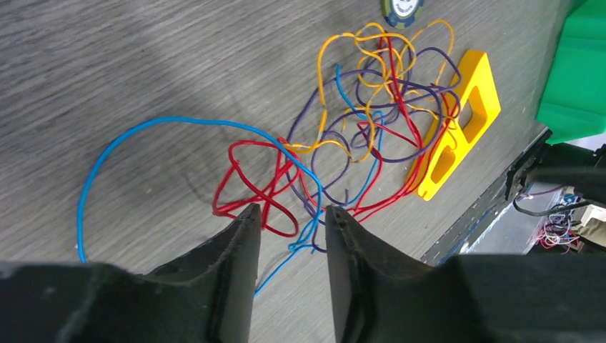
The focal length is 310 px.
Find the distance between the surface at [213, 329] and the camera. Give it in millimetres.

Approximately 62 mm.

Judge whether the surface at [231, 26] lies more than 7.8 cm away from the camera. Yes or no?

yes

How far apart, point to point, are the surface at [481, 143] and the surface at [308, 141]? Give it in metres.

Looks like 0.271 m.

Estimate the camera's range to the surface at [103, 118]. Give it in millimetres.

Roughly 119 mm from the viewpoint.

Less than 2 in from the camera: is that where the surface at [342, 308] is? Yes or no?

no

